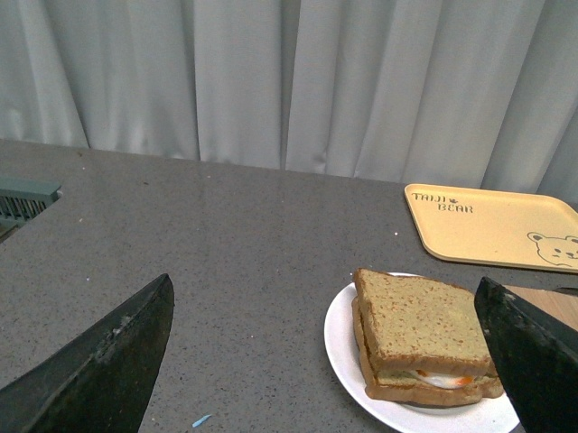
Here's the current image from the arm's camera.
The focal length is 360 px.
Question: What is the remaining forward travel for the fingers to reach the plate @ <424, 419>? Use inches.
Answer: 4.1

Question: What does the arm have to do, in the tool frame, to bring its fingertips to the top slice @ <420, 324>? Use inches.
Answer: right by 4.4, down by 7.2, forward by 6.3

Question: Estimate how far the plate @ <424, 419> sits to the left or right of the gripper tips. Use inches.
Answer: right by 4.3

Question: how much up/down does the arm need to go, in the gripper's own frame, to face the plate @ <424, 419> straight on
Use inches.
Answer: down by 9.3

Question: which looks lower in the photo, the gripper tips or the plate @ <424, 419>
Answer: the plate @ <424, 419>

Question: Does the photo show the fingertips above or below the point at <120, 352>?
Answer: above

